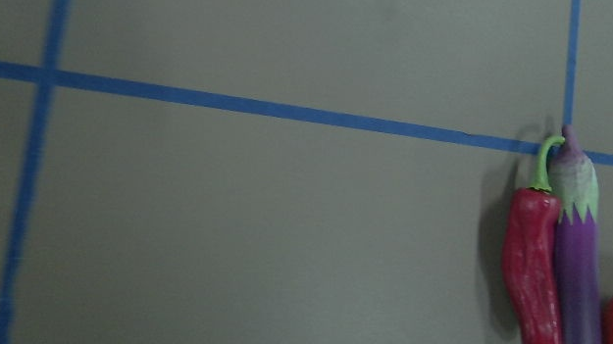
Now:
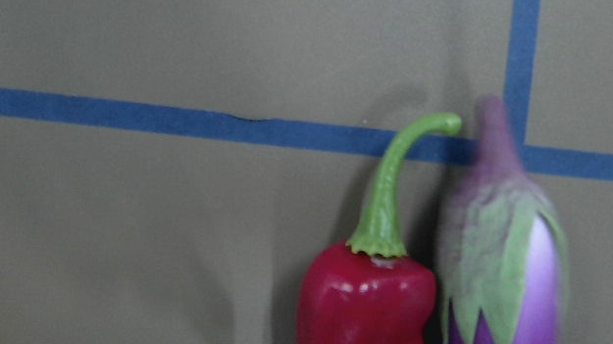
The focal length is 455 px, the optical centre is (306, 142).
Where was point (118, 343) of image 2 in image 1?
[415, 240]
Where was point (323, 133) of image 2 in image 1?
[499, 142]
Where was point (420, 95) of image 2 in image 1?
[533, 126]
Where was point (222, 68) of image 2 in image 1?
[461, 112]
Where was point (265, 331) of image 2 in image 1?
[476, 232]
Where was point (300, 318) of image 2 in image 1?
[511, 215]
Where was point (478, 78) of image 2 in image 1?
[553, 120]
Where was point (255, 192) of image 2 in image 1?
[473, 168]
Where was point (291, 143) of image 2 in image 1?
[487, 146]
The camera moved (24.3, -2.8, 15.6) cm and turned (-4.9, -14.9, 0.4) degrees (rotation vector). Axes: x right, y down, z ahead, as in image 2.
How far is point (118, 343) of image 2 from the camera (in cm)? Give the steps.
Same point in image 1: (415, 240)
Lens distortion: small
Corrected for the turn = (415, 240) rotated by (4.9, 14.9, -0.4) degrees = (549, 206)
Parallax in x = 549 - 118 = 431 px
Pixels from centre = 549 - 306 = 243 px
Depth = (focal length * move right - pixels from centre * move ahead) / parallax = (455 * 24.3 - 243 * 15.6) / 431 = (11056.5 - 3790.8) / 431 = 7265.7 / 431 = 16.9 cm
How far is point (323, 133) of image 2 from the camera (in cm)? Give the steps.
Same point in image 1: (499, 142)
Lens distortion: small
Corrected for the turn = (499, 142) rotated by (4.9, 14.9, -0.4) degrees = (661, 97)
Parallax in x = 661 - 323 = 338 px
Pixels from centre = 661 - 306 = 355 px
Depth = (focal length * move right - pixels from centre * move ahead) / parallax = (455 * 24.3 - 355 * 15.6) / 338 = (11056.5 - 5538) / 338 = 5518.5 / 338 = 16.3 cm
